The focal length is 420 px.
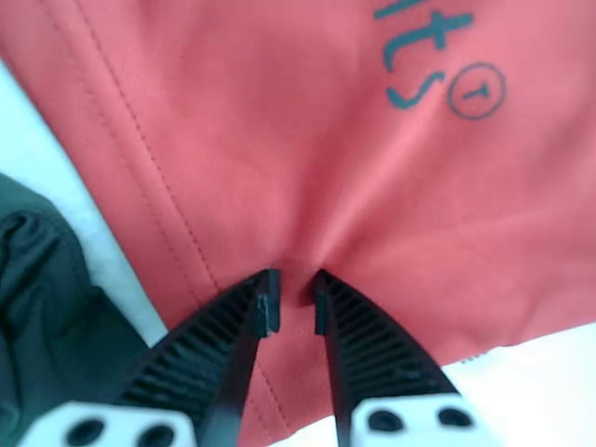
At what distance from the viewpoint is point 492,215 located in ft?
0.388

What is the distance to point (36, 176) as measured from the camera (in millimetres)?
105

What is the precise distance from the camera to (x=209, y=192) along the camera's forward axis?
0.108 metres

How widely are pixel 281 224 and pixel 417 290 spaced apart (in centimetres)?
4.3

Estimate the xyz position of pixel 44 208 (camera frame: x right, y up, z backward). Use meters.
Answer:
(-0.059, 0.003, -0.099)

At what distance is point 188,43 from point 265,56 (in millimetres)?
17

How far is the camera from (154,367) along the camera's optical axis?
0.085 meters

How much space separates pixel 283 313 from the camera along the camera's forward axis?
0.121 m

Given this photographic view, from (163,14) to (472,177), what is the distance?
0.284 feet

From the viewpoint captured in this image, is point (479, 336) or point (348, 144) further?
point (479, 336)

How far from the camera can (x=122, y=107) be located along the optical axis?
3.90 inches

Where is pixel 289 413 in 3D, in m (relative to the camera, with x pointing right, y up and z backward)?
(-0.003, -0.059, -0.131)

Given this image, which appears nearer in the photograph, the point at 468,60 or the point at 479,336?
the point at 468,60

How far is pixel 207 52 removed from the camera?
96 millimetres

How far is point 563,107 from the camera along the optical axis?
0.365 feet

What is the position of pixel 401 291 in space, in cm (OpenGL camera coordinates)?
(3.0, -2.0, -12.0)

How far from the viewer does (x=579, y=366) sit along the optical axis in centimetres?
12.8

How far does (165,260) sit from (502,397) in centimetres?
11.2

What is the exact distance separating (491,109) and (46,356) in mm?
127

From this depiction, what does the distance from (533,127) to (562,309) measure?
0.054 meters
